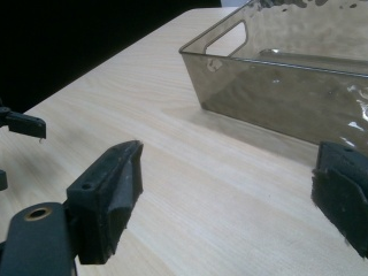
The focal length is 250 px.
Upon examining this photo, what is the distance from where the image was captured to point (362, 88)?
0.477 ft

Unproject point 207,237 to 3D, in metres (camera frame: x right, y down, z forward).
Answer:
(0.018, 0.074, 0.186)

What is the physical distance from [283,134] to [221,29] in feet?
0.48

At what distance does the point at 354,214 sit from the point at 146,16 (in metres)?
1.28

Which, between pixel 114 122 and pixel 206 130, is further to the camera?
pixel 114 122

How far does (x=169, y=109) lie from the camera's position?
331mm

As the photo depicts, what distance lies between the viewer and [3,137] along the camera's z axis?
430mm

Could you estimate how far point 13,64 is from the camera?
0.80 m

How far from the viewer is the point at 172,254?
186mm

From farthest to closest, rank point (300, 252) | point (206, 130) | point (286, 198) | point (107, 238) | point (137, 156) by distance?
point (206, 130) → point (286, 198) → point (300, 252) → point (137, 156) → point (107, 238)

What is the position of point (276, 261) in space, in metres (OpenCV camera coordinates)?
(0.060, 0.080, 0.158)

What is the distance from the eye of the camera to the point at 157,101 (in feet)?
1.18

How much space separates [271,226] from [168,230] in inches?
3.18

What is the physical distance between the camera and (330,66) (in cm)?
28.4

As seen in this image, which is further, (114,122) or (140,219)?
(114,122)

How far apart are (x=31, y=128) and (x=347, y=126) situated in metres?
0.32

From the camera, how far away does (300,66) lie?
0.17 meters
